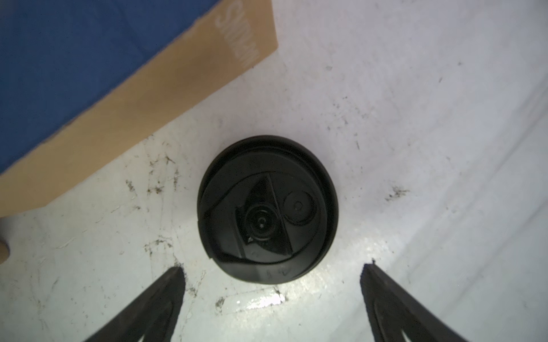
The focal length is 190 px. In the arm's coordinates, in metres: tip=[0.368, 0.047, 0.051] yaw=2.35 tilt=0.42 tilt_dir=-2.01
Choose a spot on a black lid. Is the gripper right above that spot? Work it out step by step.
Black lid: at (269, 210)
Going straight down, the gripper lands at: (273, 256)
Gap right in the image ≈ -0.002 m
Gap up in the image ≈ 0.025 m
Image right, in the arm's axes = (cos(yaw), sin(yaw)) = (cos(2.35), sin(2.35)) = (-0.703, 0.711)
Image up, in the arm's axes = (-sin(yaw), cos(yaw)) = (-0.711, -0.703)
Move = gap right * image right + gap up * image up = -0.002 * (-0.703, 0.711) + 0.025 * (-0.711, -0.703) = (-0.016, -0.019) m
Target = tip + move = (0.368, 0.047) + (-0.016, -0.019) = (0.352, 0.028) m
Distance to move = sqrt((-0.016)^2 + (-0.019)^2) = 0.025 m
Lined up (within 0.02 m)? 0.025 >= 0.02, so no
